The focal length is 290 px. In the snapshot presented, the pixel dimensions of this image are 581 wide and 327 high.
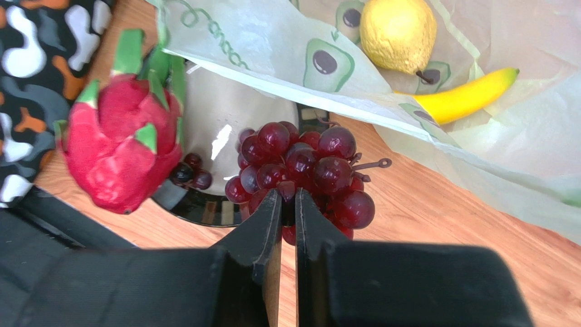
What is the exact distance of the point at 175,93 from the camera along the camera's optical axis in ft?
0.92

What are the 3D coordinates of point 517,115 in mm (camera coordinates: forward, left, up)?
(306, -243, 50)

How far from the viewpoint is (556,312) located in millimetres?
332

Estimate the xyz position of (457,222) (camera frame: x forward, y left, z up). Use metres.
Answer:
(0.335, -0.197, -0.069)

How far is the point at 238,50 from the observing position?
0.22 m

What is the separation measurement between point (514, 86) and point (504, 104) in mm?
21

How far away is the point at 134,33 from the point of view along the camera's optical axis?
0.29 m

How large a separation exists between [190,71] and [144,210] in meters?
0.17

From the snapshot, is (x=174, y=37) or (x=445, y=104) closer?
(x=174, y=37)

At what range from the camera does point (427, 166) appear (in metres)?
0.33

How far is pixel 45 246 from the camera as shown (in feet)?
1.07

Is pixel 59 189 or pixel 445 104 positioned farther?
pixel 59 189

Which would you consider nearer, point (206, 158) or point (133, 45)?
point (133, 45)

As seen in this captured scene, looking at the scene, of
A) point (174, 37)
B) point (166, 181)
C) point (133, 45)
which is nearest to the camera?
point (174, 37)

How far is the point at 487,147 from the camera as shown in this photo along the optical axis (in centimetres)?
31.2

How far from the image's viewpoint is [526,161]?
0.30 m

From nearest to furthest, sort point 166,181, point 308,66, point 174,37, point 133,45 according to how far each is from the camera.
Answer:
point 174,37 < point 308,66 < point 133,45 < point 166,181

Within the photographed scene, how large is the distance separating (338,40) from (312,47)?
27 millimetres

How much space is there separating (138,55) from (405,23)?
10.05 inches

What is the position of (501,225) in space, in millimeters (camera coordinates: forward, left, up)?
(335, -248, -72)

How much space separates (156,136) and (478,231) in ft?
1.17

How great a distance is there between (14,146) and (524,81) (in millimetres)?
548

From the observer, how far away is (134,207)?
9.41 inches
